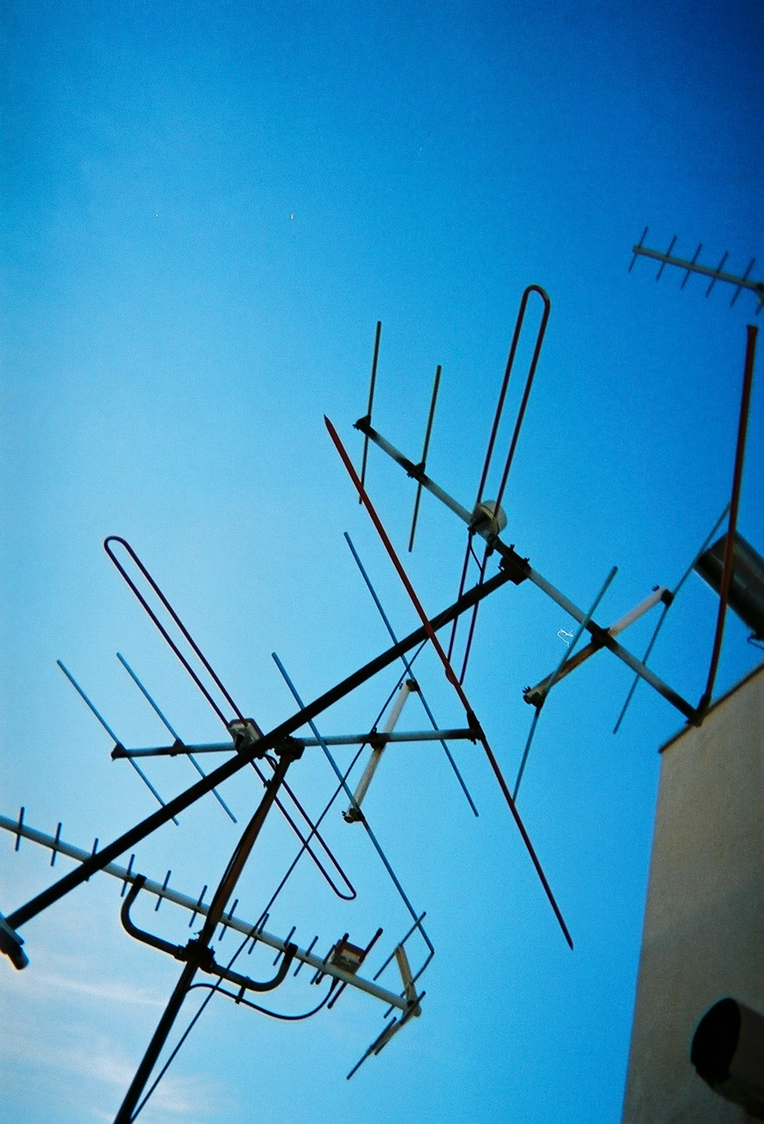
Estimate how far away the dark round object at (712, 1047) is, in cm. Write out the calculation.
Edges: (730, 998), (706, 1082)
Real size: about 26.6 cm
Size in pixels = sqrt((730 - 706)^2 + (1082 - 998)^2) = 87 px
Focal length: about 900 px
Distance from the camera = focal length * real size / size in pixels = 900 * 26.6 / 87 = 275.2 cm
